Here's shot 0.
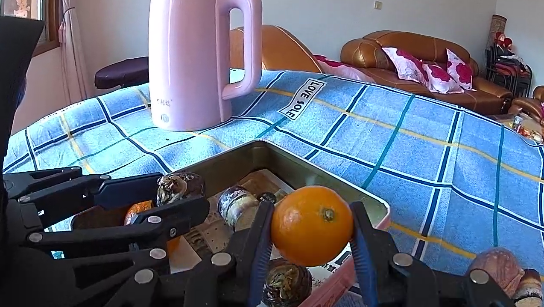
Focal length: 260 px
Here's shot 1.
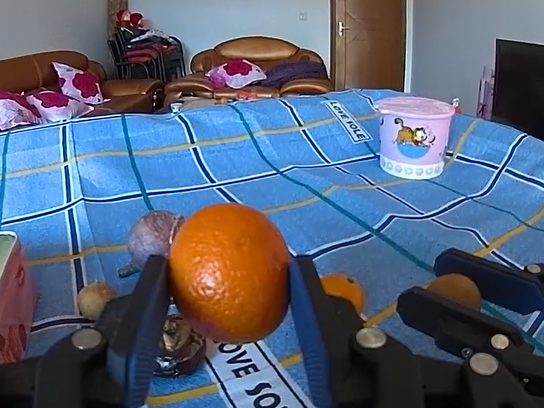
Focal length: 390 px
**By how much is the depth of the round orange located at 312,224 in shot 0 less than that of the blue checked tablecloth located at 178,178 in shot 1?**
32.1 cm.

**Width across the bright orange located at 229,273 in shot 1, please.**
3.6 cm.

